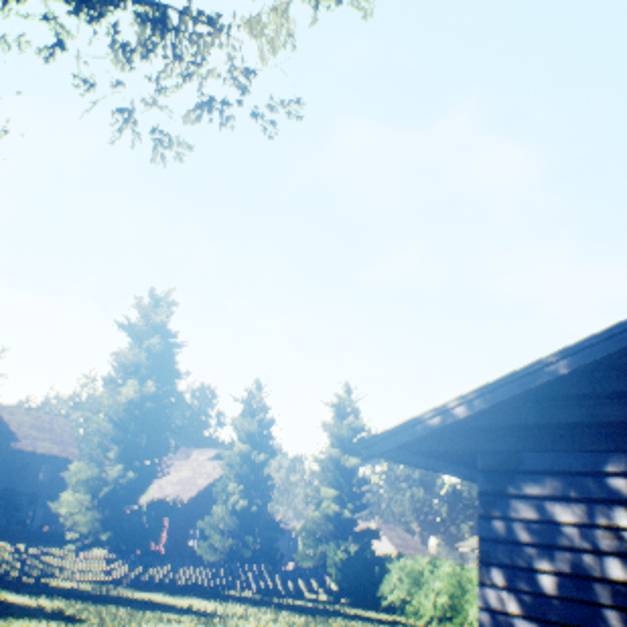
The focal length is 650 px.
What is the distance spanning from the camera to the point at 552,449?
7.14m

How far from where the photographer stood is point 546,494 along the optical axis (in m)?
7.04

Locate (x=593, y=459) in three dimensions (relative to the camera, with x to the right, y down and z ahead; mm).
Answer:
(2717, 1442, 6829)

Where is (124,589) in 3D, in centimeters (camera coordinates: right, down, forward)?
(-791, 1137, 2643)

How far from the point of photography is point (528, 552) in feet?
23.0

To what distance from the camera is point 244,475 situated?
35.1m

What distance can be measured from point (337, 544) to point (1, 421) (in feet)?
89.1

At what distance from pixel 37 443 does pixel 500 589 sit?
61106mm

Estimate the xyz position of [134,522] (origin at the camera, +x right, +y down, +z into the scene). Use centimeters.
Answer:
(-810, 931, 2851)

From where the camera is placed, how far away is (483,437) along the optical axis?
7.72m

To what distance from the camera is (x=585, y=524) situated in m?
6.70

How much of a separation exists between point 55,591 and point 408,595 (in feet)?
56.0

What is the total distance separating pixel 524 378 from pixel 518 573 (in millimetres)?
1990

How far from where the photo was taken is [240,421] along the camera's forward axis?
35.6 m

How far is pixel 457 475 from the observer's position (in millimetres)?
9169

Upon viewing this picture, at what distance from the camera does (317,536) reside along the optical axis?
132 feet

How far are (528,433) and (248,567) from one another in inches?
1169

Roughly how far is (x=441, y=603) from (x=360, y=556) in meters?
5.29
